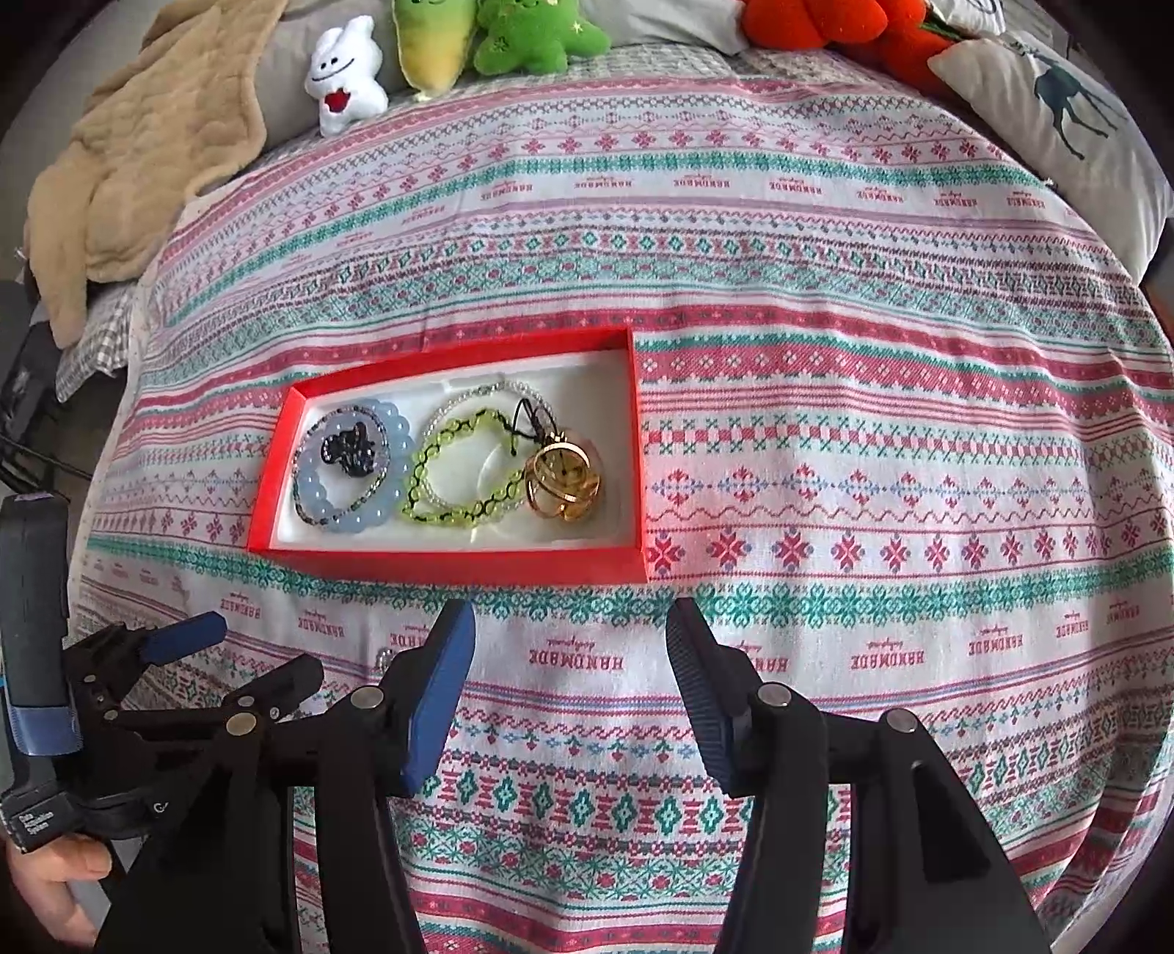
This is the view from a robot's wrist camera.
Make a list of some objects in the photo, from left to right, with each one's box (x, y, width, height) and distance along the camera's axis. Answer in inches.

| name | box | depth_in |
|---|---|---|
| red box | [247, 329, 401, 257] | 6.2 |
| light blue bead bracelet | [292, 401, 123, 133] | 7.6 |
| black hair claw | [321, 421, 55, 57] | 7.2 |
| yellow-green bead bracelet | [401, 408, 124, 119] | 6.9 |
| gold ring | [525, 434, 77, 88] | 6.5 |

